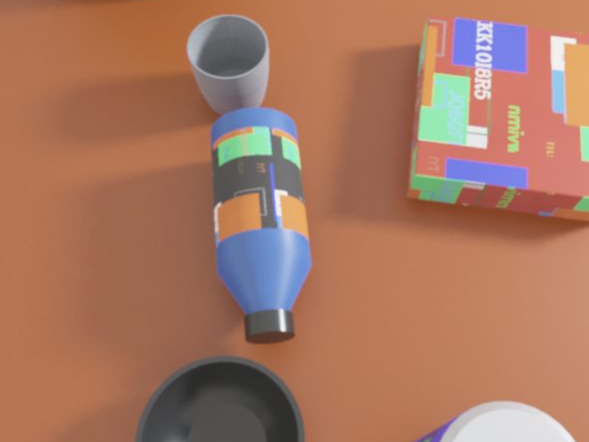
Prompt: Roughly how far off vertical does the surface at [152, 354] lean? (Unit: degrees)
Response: 90°

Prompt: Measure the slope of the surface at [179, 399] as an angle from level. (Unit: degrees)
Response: 52°

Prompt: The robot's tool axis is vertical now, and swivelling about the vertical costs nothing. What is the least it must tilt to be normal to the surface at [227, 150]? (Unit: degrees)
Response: 35°

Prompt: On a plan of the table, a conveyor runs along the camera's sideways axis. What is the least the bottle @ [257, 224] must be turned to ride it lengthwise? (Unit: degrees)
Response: 85°

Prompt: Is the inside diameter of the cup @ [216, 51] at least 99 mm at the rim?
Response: No

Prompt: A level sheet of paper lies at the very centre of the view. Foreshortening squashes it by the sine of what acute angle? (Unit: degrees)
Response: 65°

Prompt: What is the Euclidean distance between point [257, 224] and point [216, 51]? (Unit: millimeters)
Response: 167 mm

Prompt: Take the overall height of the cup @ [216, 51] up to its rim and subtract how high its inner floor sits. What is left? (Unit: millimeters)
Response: 51 mm

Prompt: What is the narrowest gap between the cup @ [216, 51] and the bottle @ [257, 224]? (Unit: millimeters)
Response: 28 mm

